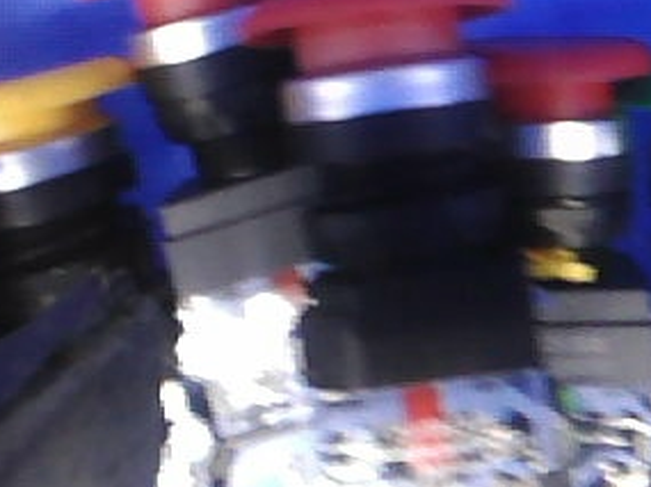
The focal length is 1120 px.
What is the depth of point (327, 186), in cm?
15.6
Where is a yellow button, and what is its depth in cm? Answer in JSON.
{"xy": [23, 113], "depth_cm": 16.5}
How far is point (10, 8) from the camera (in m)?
0.19
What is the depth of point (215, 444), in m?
0.17
